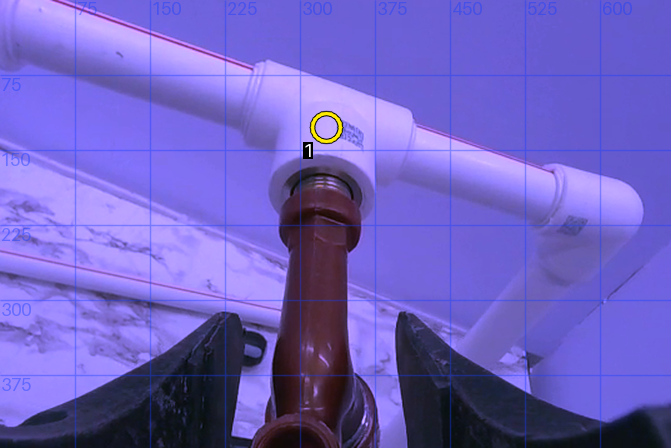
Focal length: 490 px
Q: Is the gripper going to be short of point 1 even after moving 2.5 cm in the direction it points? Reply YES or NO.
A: YES
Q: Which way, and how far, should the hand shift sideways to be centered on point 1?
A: Roughly 0.3 cm right.
